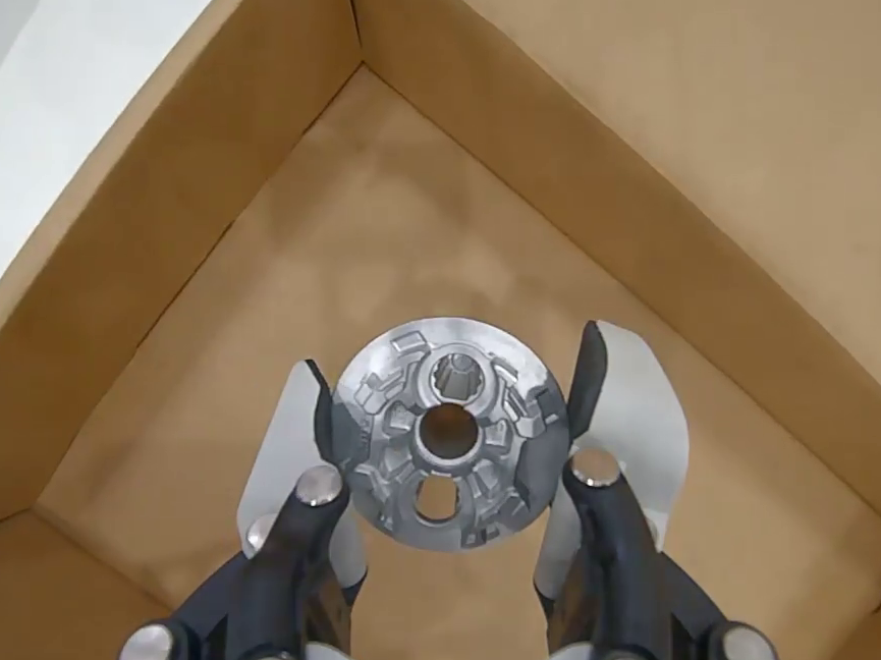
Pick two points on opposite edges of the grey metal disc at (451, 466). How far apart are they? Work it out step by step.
Physical size ≈ 5.3 cm
Endpoints: (451, 318), (451, 550)
Size in pixels = 550 - 318 = 232 px
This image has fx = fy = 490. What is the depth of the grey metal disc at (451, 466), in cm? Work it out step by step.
Depth = focal length * physical size / size in pixels = 490 * 5.3 / 232 = 11.2 cm
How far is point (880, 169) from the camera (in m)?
0.12
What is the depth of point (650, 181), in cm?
12.1
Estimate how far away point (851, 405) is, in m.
0.14
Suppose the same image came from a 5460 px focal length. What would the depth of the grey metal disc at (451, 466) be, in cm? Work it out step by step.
Depth = focal length * physical size / size in pixels = 5460 * 5.3 / 232 = 124.7 cm
